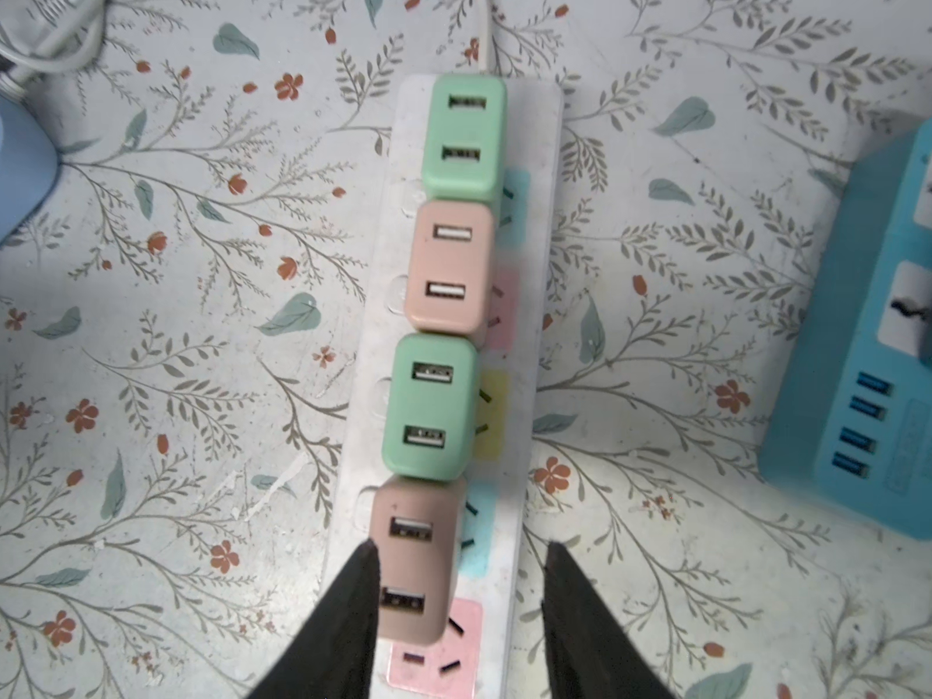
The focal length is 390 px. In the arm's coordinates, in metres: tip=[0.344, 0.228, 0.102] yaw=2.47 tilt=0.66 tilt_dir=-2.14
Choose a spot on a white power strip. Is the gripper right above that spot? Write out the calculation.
White power strip: at (533, 121)
Spot straight below the gripper: (462, 539)
Error right in the image ≈ 0.031 m
Error up in the image ≈ 0.155 m
Image right, in the arm's axes = (cos(yaw), sin(yaw)) = (cos(2.47), sin(2.47)) = (-0.783, 0.622)
Image up, in the arm's axes = (-sin(yaw), cos(yaw)) = (-0.622, -0.783)
Move = error right × image right + error up × image up = 0.031 × (-0.783, 0.622) + 0.155 × (-0.622, -0.783) = (-0.121, -0.102) m
New position = tip + move = (0.344, 0.228) + (-0.121, -0.102) = (0.223, 0.126) m
Length of the move = √((-0.121)² + (-0.102)²) = 0.158 m
Lined up (within 0.02 m)? 0.158 ≥ 0.02, so no
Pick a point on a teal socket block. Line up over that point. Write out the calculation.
Teal socket block: at (891, 363)
Spot straight below the gripper: (462, 539)
Error right in the image ≈ 0.164 m
Error up in the image ≈ 0.051 m
Image right, in the arm's axes = (cos(yaw), sin(yaw)) = (cos(2.47), sin(2.47)) = (-0.783, 0.622)
Image up, in the arm's axes = (-sin(yaw), cos(yaw)) = (-0.622, -0.783)
Move = error right × image right + error up × image up = 0.164 × (-0.783, 0.622) + 0.051 × (-0.622, -0.783) = (-0.160, 0.062) m
New position = tip + move = (0.344, 0.228) + (-0.160, 0.062) = (0.184, 0.290) m
Length of the move = √((-0.160)² + 0.062²) = 0.172 m
Lined up already (within 0.02 m)? 0.172 ≥ 0.02, so no
